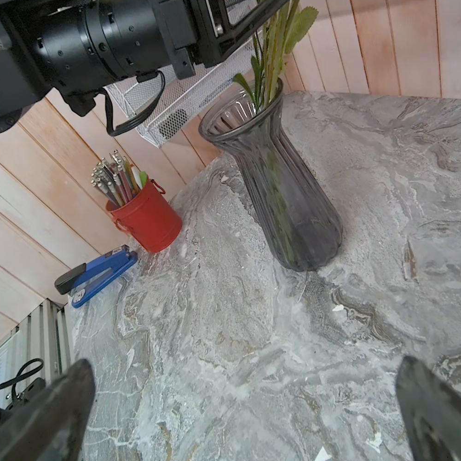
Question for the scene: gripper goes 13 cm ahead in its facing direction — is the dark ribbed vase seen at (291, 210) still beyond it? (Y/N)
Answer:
Y
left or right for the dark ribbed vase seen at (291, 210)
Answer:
right
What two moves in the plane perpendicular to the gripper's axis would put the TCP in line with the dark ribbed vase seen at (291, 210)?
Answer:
right by 4.6 cm, down by 7.6 cm
